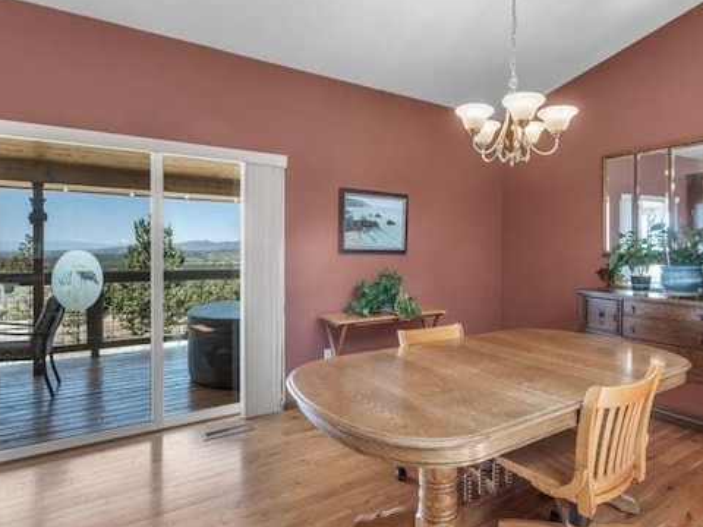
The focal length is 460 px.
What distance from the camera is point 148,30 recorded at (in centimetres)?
319

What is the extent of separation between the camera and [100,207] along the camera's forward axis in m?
3.27

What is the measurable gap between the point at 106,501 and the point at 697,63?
4689 mm

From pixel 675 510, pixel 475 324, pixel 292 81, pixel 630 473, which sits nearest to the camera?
pixel 630 473

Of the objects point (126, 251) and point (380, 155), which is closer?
point (126, 251)

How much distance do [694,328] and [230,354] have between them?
3.32 m

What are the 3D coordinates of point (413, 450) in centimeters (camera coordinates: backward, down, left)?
(-134, 55, -19)

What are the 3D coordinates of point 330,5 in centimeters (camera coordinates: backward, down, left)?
(-302, -170, 13)

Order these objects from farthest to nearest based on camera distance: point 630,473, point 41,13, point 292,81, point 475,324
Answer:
1. point 475,324
2. point 292,81
3. point 41,13
4. point 630,473

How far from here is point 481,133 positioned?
241cm

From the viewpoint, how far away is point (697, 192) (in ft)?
10.4

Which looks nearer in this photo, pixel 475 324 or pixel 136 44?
pixel 136 44

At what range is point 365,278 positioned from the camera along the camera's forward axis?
4.12 meters

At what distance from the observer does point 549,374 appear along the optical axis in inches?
75.0

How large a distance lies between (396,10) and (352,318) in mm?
2270

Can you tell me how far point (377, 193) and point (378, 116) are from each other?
0.70 meters

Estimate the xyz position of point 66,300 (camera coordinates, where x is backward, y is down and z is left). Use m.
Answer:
(-3.24, 0.24, 1.85)

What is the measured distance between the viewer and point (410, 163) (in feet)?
14.2

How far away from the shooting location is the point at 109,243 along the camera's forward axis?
3292 millimetres

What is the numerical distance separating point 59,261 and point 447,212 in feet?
10.5

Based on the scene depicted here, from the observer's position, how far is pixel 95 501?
250cm

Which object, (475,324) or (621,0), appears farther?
(475,324)

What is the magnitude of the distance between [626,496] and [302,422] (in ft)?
7.13
